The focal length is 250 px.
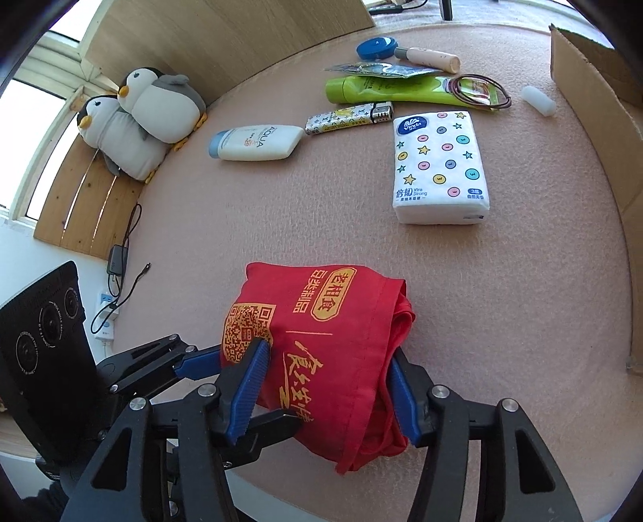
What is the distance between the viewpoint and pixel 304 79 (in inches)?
9.71

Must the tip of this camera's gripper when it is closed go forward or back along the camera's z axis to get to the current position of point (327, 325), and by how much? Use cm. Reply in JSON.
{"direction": "back", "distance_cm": 2.2}

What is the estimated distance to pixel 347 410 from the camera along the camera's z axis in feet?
0.311

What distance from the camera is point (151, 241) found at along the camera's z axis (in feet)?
1.188

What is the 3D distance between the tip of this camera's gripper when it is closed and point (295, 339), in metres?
0.025

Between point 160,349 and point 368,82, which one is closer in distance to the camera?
point 160,349

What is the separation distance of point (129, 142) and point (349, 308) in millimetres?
606

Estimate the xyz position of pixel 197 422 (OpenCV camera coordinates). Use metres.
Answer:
(-0.039, 0.045, 0.061)

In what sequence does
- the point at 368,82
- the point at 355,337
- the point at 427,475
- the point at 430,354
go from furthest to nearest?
the point at 368,82 > the point at 430,354 > the point at 355,337 > the point at 427,475

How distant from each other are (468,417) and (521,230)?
11.1 centimetres

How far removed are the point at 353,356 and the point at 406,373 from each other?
0.023 meters

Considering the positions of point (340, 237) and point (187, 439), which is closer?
point (187, 439)

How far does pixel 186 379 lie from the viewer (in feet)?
0.769

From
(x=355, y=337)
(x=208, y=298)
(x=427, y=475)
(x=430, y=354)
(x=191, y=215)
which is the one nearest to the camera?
(x=427, y=475)

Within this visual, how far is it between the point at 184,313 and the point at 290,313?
0.201m

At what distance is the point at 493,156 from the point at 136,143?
62.9 centimetres

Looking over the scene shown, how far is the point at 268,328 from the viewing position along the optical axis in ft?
0.386

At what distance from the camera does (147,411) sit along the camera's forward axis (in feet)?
0.200

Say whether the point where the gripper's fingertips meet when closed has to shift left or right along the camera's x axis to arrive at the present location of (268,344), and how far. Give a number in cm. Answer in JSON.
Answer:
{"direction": "left", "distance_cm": 2.7}

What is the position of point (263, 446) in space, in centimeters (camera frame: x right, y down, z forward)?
(-2.8, 7.9, 9.4)

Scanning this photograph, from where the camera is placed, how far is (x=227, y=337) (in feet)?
0.437

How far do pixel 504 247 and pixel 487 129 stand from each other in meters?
0.092

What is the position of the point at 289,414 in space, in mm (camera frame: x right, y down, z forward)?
(-15, 62, 100)

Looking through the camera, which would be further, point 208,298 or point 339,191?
point 208,298

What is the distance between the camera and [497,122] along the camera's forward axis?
0.400 feet

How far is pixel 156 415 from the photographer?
0.065 meters

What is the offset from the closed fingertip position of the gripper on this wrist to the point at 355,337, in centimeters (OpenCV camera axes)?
(1.3, -1.2, -2.8)
